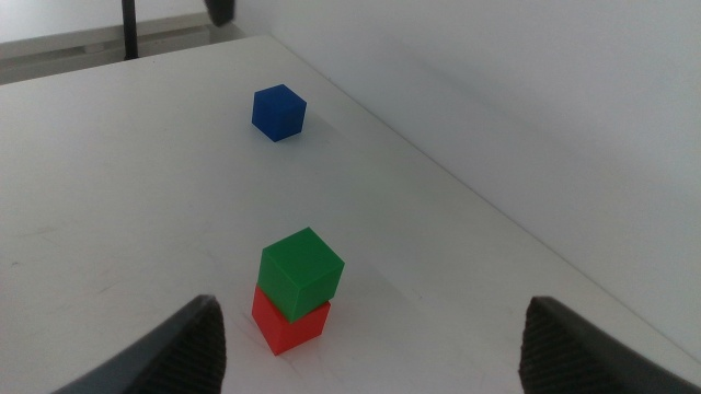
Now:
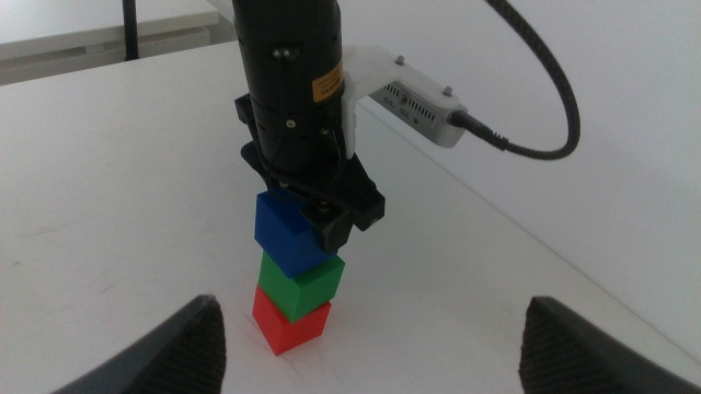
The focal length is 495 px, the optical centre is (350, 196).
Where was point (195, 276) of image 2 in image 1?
[194, 276]
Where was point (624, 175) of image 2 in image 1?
[624, 175]
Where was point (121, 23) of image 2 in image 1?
[120, 22]
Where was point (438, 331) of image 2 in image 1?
[438, 330]
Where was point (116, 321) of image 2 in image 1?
[115, 321]
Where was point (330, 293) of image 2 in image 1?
[329, 293]
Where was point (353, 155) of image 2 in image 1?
moved
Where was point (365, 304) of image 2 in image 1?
[364, 304]
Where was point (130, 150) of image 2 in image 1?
[130, 150]
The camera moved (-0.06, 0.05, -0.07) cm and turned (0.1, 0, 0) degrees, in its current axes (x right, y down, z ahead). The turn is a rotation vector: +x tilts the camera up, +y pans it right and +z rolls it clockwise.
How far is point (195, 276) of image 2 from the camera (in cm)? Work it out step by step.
In image 1: (194, 276)
Lens distortion: small
Corrected for the turn = (194, 276) rotated by (-0.1, 0, 0) degrees = (194, 277)
Shift in x = 194 - 195 = -1 px, too small to triangulate
Depth ≈ 49.4 cm
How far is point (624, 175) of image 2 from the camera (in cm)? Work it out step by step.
In image 1: (624, 175)
Lens distortion: small
Corrected for the turn = (624, 175) rotated by (-0.1, 0, 0) degrees = (624, 176)
Shift in y = 176 - 175 = 1 px, too small to triangulate
Depth ≈ 55.4 cm
